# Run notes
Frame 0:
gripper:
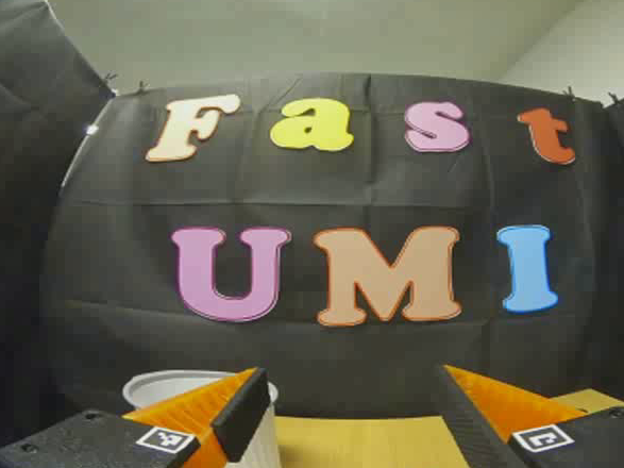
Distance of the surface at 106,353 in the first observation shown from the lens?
64 cm.
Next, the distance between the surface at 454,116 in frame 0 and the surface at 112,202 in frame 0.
85 cm.
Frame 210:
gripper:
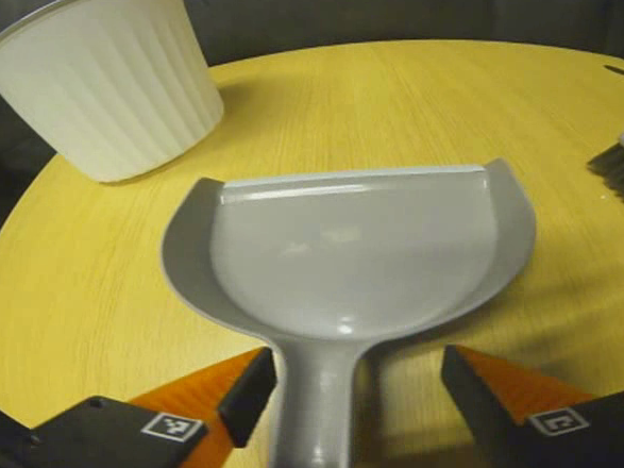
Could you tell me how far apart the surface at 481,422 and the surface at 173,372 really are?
16 cm.
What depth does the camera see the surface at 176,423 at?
8 cm.
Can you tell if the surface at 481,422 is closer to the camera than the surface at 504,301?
Yes.
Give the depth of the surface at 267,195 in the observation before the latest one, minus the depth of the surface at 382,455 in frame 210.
56 cm.
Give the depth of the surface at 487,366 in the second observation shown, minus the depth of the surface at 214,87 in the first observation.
-67 cm.
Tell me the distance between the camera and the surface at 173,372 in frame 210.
17 cm.
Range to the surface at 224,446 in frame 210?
9 cm.
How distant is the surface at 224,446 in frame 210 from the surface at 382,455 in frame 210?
8 cm.
